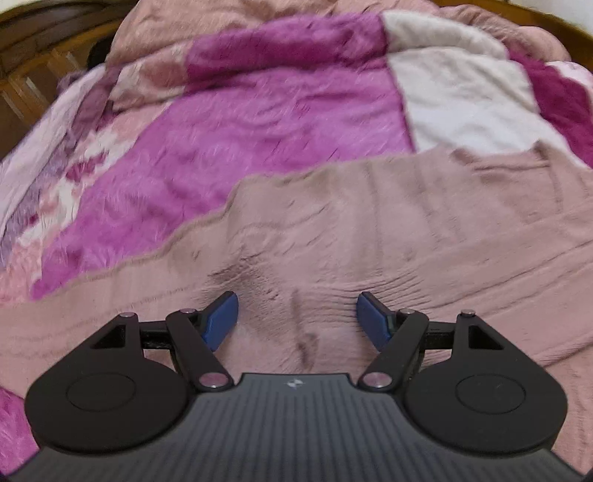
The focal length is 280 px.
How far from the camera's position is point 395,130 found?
29.1cm

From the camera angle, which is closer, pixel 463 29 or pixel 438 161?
pixel 438 161

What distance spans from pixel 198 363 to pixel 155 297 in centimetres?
12.8

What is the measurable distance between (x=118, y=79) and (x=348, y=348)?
0.716m

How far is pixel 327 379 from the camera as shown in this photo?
6.1cm

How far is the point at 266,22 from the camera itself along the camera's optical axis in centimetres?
56.5

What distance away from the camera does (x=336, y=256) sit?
0.180 metres

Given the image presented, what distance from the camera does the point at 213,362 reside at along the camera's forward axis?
6.7cm

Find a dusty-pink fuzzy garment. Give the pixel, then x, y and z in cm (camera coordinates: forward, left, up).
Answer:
[370, 230], at (19.1, -5.2, 0.2)

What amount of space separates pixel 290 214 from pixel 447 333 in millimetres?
145

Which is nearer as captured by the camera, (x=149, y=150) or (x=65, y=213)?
(x=65, y=213)

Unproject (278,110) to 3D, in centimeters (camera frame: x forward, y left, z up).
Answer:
(36.3, 2.5, 17.1)

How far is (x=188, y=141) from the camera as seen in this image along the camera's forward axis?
1.082 feet

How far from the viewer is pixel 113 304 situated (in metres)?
0.170

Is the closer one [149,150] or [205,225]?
[205,225]

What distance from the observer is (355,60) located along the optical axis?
0.448 metres

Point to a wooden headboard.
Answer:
(33, 48)

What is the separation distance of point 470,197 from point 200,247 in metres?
0.221

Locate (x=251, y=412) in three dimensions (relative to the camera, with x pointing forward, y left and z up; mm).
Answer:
(49, 9, -38)
